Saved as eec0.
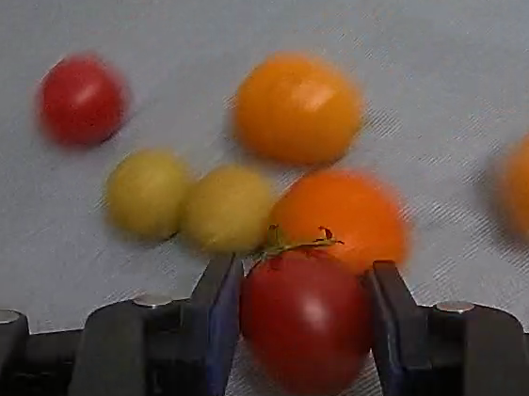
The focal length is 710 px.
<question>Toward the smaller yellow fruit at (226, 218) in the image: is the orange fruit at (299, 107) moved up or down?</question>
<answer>down</answer>
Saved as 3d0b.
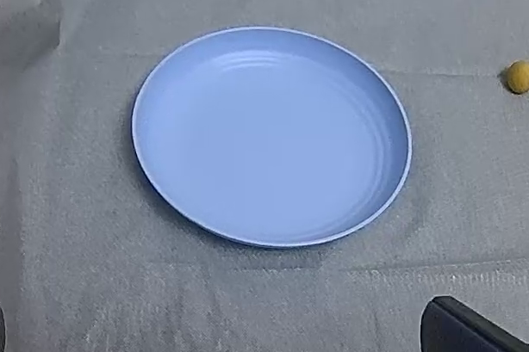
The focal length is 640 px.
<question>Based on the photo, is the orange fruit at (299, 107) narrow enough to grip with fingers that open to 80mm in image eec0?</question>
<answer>yes</answer>
